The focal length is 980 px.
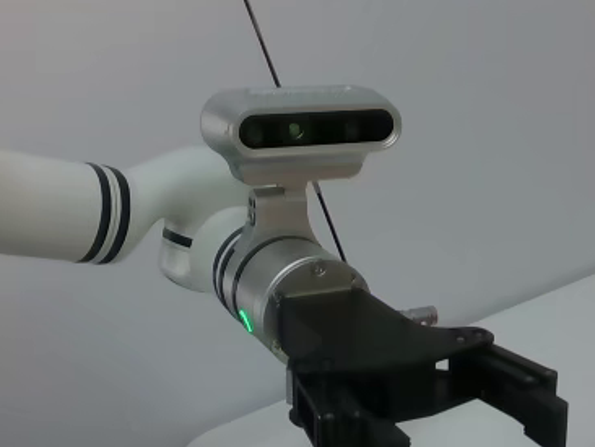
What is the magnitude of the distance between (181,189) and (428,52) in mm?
392

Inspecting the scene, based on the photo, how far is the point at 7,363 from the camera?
0.890 metres

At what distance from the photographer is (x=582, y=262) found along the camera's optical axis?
927 millimetres

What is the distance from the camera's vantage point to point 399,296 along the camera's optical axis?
92.0 cm

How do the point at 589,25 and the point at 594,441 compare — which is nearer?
the point at 594,441

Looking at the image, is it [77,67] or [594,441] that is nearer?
[594,441]

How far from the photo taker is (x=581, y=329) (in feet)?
2.611

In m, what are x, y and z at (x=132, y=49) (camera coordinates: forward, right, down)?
(0.864, -0.140, -0.148)

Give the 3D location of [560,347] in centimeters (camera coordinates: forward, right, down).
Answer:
(77.7, 21.1, 9.9)

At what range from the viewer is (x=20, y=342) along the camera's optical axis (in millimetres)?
888

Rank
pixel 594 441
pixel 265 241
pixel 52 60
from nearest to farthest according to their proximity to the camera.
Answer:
pixel 265 241
pixel 594 441
pixel 52 60

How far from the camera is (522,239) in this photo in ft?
3.017

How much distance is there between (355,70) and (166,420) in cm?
36.3

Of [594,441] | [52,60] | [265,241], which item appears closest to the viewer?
[265,241]

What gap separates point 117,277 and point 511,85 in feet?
1.298

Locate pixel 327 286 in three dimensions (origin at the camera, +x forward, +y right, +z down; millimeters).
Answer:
(476, 15, 31)

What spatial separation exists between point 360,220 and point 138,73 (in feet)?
0.767

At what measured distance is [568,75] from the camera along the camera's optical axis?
2.952 feet

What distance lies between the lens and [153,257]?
2.896 ft

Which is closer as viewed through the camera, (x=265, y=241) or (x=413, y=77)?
(x=265, y=241)

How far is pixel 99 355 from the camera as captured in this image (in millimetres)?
896

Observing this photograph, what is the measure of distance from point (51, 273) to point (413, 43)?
1.248ft

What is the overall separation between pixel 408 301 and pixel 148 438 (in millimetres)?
272
